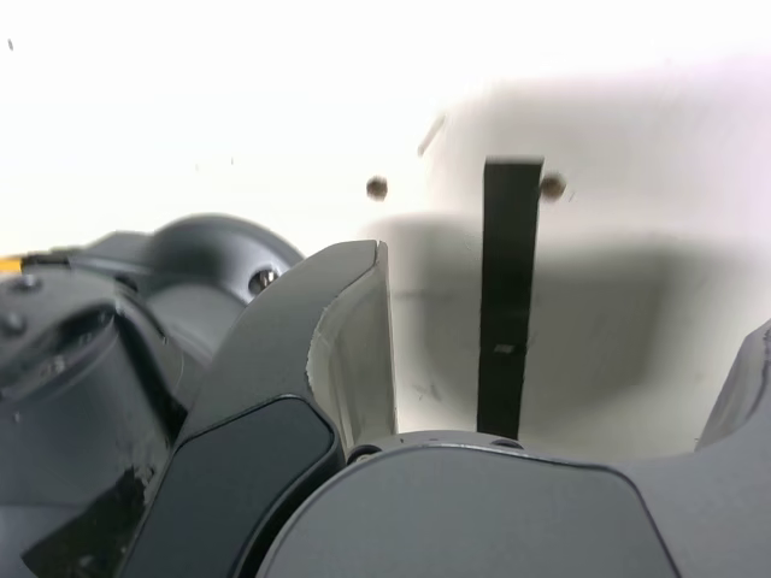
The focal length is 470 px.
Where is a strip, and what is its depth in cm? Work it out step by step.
Pixel: (510, 289)
Endpoints: (480, 295), (531, 299)
Size in pixels = √((531 - 480)² + (299 - 295)²) = 51 px
Real size ≈ 2.0 cm
Depth = focal length · real size / size in pixels = 470 · 2.0 / 51 = 18.4 cm
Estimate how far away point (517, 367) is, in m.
0.208
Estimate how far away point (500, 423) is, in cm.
22.5
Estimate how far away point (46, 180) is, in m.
0.217
